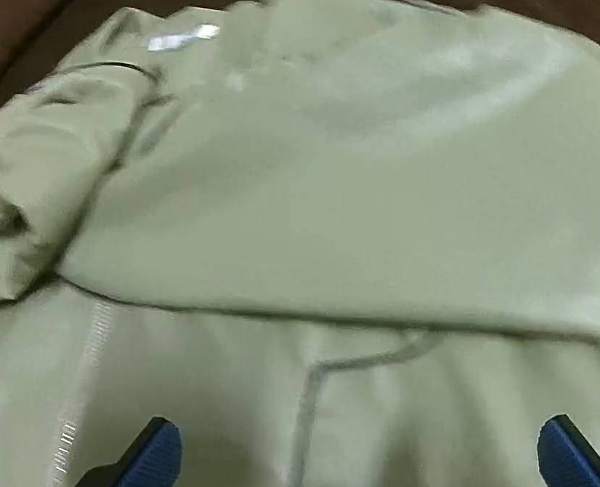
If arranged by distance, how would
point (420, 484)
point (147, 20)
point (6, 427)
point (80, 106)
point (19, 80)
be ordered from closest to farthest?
point (420, 484), point (6, 427), point (80, 106), point (147, 20), point (19, 80)

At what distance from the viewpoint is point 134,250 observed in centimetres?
23.3

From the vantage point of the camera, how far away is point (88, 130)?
274 millimetres

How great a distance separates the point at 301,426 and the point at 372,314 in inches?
2.12

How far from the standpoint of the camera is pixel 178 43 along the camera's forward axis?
325mm

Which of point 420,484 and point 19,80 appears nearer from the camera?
point 420,484

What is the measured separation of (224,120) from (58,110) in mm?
131

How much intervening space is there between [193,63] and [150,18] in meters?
0.10

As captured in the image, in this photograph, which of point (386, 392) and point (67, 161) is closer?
point (386, 392)

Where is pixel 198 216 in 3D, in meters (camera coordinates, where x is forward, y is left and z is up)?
(0.233, 0.053, 0.015)

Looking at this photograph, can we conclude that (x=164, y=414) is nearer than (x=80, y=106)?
Yes

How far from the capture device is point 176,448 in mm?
102

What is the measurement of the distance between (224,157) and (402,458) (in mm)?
182

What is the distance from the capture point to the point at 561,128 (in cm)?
18.3

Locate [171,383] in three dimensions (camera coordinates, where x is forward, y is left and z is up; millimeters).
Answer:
(185, 58, -60)

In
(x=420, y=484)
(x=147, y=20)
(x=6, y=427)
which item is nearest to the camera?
(x=420, y=484)

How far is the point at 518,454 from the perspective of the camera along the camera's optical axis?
5.20 inches

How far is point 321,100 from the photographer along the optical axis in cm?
23.1

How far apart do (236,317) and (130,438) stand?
7.4cm

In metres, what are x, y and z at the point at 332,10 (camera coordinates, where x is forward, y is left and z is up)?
(0.278, -0.017, 0.160)

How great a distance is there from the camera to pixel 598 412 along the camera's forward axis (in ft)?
0.40

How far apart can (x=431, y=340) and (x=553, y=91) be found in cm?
13.6

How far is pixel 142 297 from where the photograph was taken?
8.45 inches
